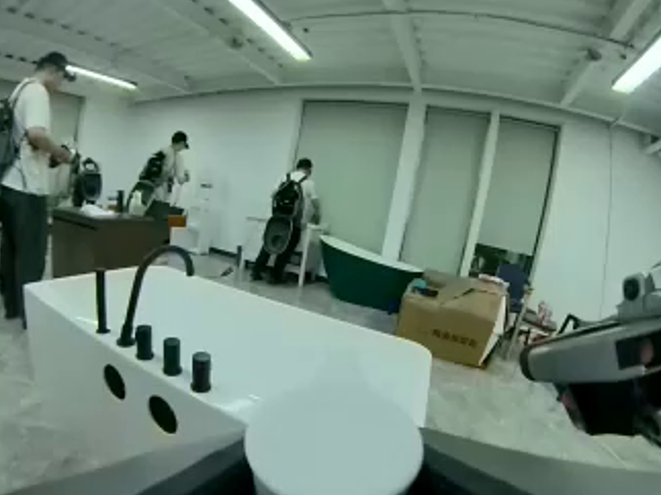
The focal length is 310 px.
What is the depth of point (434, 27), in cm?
234.3
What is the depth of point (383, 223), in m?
4.00
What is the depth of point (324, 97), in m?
3.93
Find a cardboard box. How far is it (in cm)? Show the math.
Location: (459, 322)
Endpoints: (402, 308), (501, 327)
Apparent span = √((501 - 402)² + (327 - 308)²) = 101 px
Real span ≈ 78.2 cm
Distance from the camera = focal length · real span / apparent span = 310 · 78.2 / 101 = 240.0 cm
